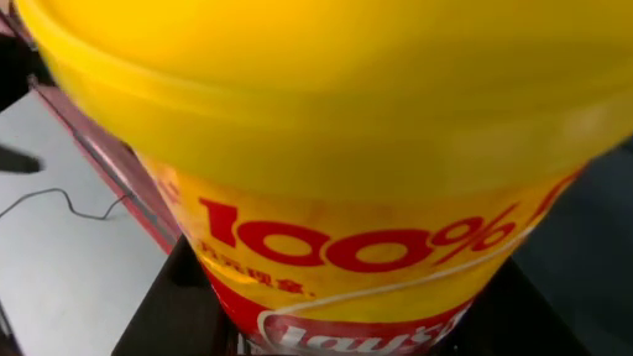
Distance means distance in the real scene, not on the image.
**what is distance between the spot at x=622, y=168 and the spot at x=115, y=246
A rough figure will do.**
~5 ft

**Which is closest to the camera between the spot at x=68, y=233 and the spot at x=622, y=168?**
the spot at x=622, y=168

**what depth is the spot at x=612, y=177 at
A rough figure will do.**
~1 ft

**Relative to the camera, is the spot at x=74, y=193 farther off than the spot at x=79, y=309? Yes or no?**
yes

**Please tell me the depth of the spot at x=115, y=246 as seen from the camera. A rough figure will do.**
~5 ft

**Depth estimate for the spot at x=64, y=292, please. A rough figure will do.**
~4 ft

